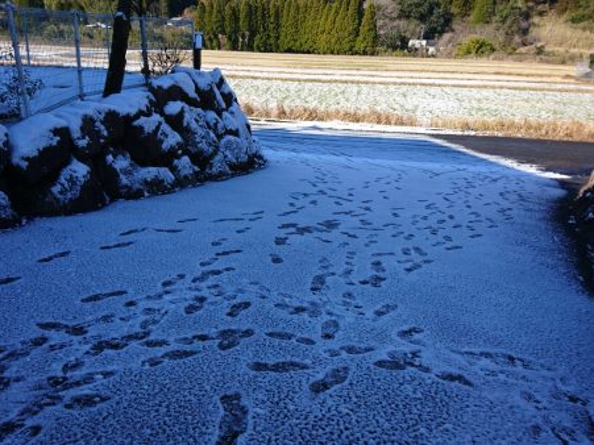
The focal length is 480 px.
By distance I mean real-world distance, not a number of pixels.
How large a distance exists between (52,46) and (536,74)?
26666 mm

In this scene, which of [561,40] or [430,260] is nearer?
[430,260]

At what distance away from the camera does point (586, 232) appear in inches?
201

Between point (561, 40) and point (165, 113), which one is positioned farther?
point (561, 40)

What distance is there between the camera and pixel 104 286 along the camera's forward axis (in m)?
2.95

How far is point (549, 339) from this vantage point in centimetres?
283

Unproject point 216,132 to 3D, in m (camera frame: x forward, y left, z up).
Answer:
(6.61, 1.12, 1.26)

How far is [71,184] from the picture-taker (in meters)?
4.20

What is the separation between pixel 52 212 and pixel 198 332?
2.32m

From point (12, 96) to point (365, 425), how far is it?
4.63 metres

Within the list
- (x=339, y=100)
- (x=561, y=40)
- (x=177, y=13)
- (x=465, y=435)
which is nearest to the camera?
(x=465, y=435)

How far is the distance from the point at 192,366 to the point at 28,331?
91 centimetres

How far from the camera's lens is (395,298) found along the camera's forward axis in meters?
3.18

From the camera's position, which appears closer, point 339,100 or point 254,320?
point 254,320

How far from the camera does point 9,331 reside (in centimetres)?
237

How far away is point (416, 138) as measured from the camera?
39.5 ft

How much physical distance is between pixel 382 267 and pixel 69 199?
110 inches

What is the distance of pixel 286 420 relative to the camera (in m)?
1.92

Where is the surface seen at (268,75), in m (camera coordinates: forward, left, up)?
(22.45, 1.38, 6.93)

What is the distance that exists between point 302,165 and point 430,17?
3827 cm

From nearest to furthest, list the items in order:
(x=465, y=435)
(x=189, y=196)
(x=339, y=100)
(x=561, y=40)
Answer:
(x=465, y=435) → (x=189, y=196) → (x=339, y=100) → (x=561, y=40)

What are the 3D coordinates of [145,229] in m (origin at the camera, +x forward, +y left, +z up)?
(3.99, 1.29, -0.06)

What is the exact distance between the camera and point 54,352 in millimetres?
2236
